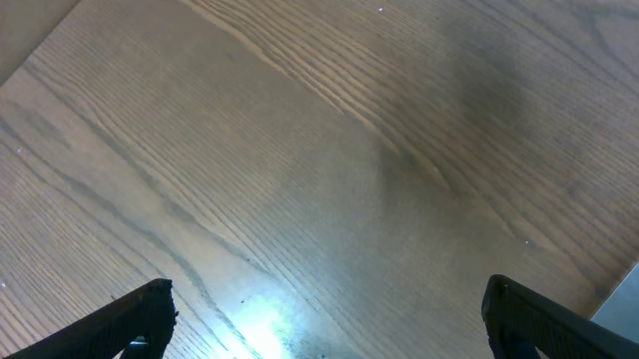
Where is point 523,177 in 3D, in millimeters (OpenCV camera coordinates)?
(205, -3, 327)

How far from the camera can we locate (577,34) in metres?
0.347

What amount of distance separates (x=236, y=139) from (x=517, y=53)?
1.060ft

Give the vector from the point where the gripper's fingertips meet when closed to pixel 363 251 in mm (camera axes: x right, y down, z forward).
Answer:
(44, 39, 234)

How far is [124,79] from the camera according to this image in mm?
391

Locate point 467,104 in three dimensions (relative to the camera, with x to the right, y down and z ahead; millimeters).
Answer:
(156, -82, 345)

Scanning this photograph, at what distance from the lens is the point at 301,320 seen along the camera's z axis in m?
0.323

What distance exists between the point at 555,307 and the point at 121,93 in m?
0.453

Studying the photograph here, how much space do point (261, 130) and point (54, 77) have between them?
0.280 meters

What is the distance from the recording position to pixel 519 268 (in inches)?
12.29

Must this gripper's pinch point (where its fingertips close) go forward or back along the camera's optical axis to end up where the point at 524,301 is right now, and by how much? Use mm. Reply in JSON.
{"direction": "back", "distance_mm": 19}

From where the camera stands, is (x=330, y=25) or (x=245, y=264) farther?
(x=330, y=25)

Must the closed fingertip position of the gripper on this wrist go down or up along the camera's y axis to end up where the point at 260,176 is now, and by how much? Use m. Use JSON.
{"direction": "up", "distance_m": 0.038}

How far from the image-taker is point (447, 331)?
1.012 feet

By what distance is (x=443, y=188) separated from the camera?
1.090 ft

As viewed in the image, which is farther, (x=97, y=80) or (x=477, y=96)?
(x=97, y=80)

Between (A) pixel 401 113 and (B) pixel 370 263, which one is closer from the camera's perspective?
(B) pixel 370 263

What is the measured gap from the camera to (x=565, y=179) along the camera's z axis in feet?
1.057

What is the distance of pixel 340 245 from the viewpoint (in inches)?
13.08

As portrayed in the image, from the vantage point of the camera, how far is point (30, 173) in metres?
0.381

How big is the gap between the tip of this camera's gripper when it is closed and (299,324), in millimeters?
254

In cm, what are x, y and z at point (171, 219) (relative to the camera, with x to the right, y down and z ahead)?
(-16.5, 4.3, 35.4)

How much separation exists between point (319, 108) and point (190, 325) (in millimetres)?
268

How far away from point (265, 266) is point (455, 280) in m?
0.191

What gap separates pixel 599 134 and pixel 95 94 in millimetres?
566
